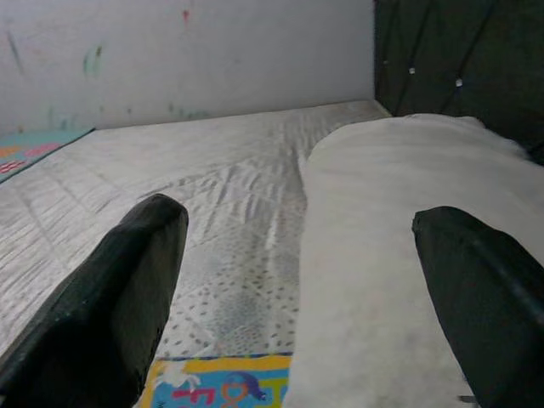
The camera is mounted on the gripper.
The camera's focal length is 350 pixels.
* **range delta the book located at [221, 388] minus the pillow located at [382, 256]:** 0.054 m
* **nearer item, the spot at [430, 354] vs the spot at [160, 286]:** the spot at [160, 286]
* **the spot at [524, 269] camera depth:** 0.066 m
